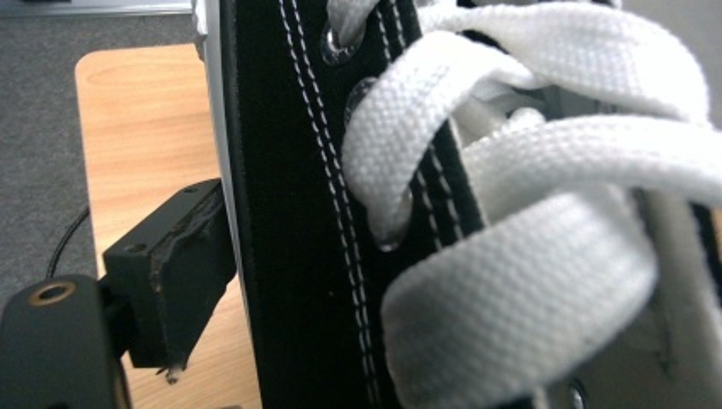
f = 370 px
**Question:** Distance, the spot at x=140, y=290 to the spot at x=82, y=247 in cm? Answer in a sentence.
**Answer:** Measured in 3D, the distance from the spot at x=140, y=290 to the spot at x=82, y=247 is 102.9 centimeters.

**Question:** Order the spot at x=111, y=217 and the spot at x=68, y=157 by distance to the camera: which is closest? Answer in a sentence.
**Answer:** Checking the spot at x=111, y=217 against the spot at x=68, y=157, the one with less depth is the spot at x=111, y=217.

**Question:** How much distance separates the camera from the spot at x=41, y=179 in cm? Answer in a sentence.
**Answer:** The spot at x=41, y=179 lies at roughly 90.4 centimeters from the camera.

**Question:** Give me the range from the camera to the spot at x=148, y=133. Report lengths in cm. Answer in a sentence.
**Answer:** Seen from the camera, the spot at x=148, y=133 lies at a depth of 35.9 centimeters.

